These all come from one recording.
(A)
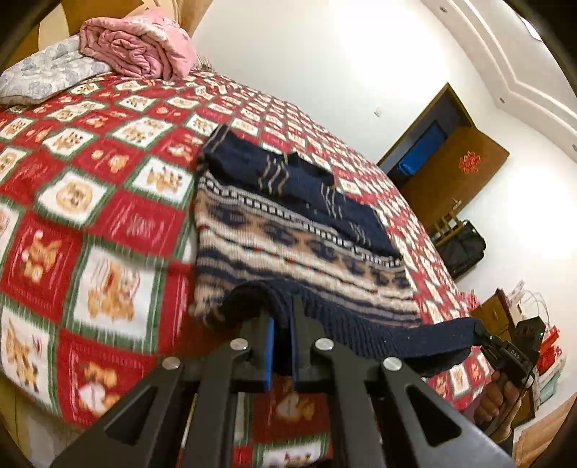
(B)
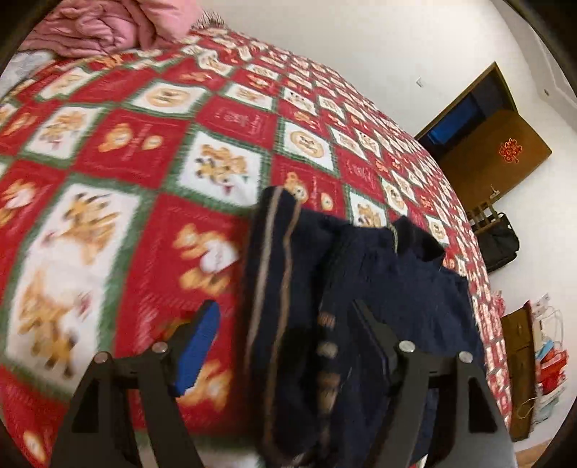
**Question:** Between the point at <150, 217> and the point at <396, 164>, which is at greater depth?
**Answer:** point at <396, 164>

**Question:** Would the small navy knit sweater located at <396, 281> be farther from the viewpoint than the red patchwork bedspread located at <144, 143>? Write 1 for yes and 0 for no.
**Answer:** 1

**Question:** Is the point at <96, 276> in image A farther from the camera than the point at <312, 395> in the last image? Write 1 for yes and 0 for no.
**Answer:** 1

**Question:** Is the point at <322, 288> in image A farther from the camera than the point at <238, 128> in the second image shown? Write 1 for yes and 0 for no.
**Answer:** 1

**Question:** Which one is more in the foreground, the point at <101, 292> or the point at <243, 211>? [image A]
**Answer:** point at <101, 292>

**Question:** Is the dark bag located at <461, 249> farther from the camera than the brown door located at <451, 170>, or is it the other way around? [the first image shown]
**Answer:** brown door

